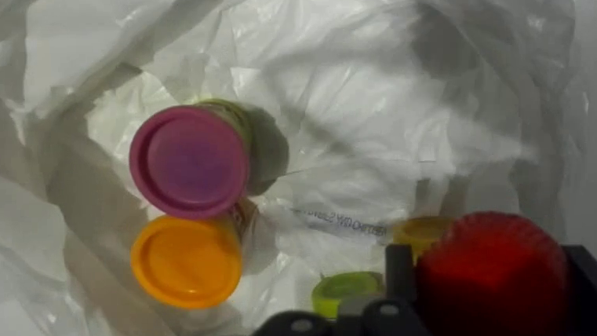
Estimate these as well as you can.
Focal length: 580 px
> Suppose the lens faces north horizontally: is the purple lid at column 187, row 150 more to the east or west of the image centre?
west
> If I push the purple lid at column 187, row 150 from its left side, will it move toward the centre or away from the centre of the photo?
toward the centre
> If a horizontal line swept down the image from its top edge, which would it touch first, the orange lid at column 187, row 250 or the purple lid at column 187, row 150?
the purple lid
